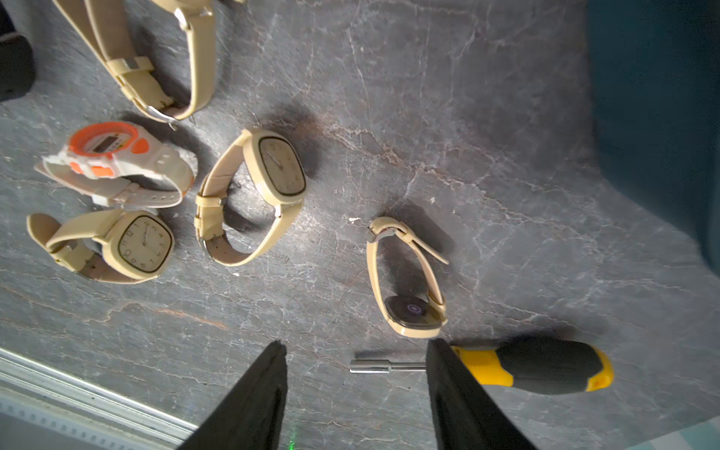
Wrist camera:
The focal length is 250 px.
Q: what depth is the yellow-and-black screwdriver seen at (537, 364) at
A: Approx. 17.4 cm
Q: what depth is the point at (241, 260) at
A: Approx. 13.9 cm
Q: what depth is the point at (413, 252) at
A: Approx. 16.4 cm
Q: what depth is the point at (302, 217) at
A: Approx. 15.7 cm
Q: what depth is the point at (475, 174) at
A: Approx. 13.8 cm
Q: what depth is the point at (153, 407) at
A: Approx. 27.1 cm
